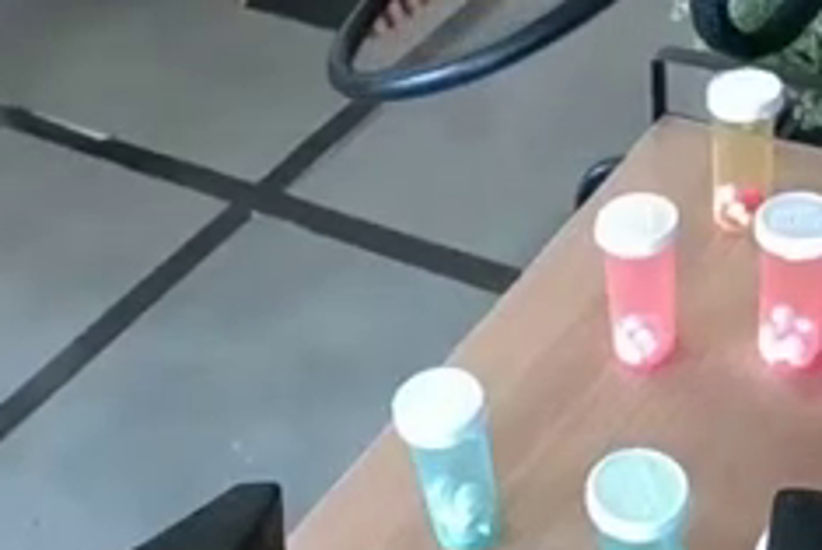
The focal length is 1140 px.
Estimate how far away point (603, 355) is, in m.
0.416
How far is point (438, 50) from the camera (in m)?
2.579
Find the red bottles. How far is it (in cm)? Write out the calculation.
Pixel: (799, 278)
Edge pixels: (797, 190), (797, 369)
Size in pixels = 369 - 190 = 179 px
Physical size ≈ 6.2 cm
Distance = focal length * physical size / size in pixels = 1140 * 6.2 / 179 = 39.5 cm
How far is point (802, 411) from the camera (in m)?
0.379
